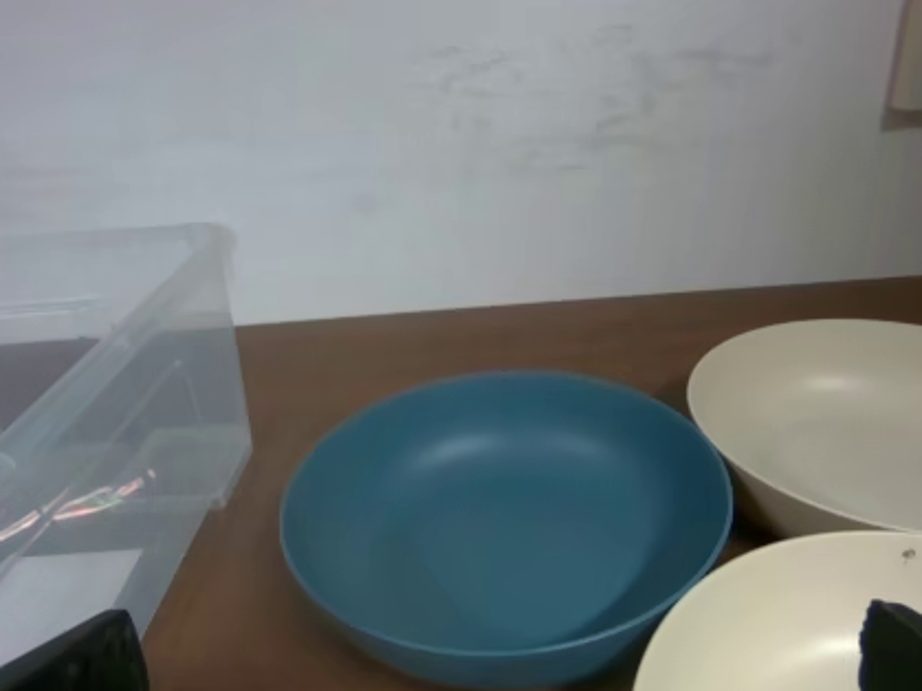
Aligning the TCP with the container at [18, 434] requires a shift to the left.
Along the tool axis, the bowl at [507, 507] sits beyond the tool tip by 241 mm.
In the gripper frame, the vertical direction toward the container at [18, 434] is down.
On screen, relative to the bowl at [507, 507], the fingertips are lower.
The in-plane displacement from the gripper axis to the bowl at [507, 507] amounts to 10 mm to the right and 141 mm down.
